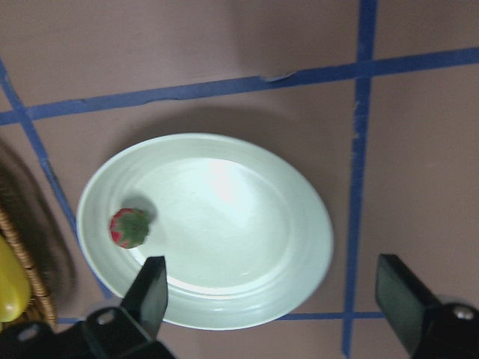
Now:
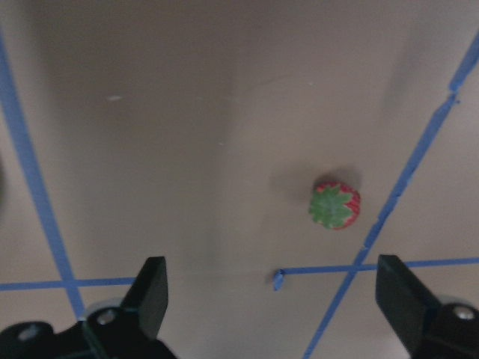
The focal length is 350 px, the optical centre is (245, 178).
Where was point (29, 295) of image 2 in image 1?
[314, 325]
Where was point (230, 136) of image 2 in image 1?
out of view
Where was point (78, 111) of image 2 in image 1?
[400, 179]
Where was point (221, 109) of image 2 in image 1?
out of view
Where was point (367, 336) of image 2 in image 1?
out of view
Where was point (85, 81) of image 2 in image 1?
[412, 158]
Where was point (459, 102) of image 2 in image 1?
out of view
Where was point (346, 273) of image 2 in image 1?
out of view
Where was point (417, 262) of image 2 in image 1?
out of view
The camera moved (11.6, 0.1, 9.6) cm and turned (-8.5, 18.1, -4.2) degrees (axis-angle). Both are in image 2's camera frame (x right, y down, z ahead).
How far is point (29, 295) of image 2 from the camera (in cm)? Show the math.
Match in image 1: (314, 325)
Lens distortion: small
Corrected for the turn = (314, 325) rotated by (8.5, -18.1, 4.2) degrees = (193, 266)
Parallax in x = 193 - 29 = 164 px
Pixels from centre = 193 - 245 = -52 px
Depth = (focal length · move right - pixels from centre · move ahead) / parallax = (350 · 11.6 - (-52) · 9.6) / 164 = (4060 - (-499.2)) / 164 = 4559.2 / 164 = 27.8 cm
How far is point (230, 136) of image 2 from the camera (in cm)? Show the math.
Match in image 1: out of view, so can't triangulate
Depth by eye ≈ 20.1 cm
